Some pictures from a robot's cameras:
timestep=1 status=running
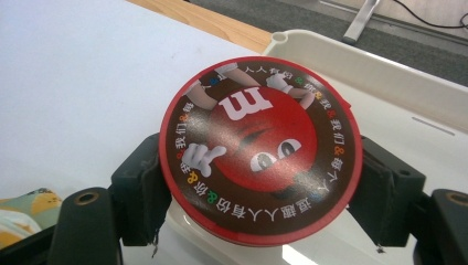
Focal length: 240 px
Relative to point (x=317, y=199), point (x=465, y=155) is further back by thirteen centimetres.
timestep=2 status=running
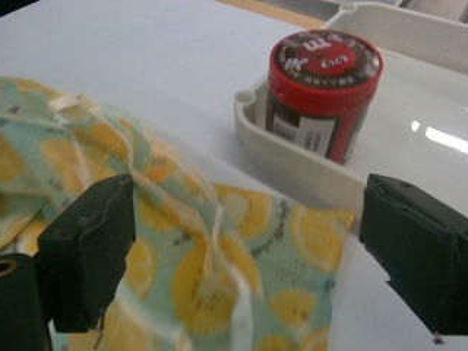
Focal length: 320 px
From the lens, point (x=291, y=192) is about twenty-two centimetres away.
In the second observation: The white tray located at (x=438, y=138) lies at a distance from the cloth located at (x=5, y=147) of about thirty centimetres.
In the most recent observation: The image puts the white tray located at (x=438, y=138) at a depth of twenty-five centimetres.
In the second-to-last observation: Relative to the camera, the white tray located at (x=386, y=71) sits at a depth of twenty-one centimetres.
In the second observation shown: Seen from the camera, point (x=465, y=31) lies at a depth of twenty-seven centimetres.
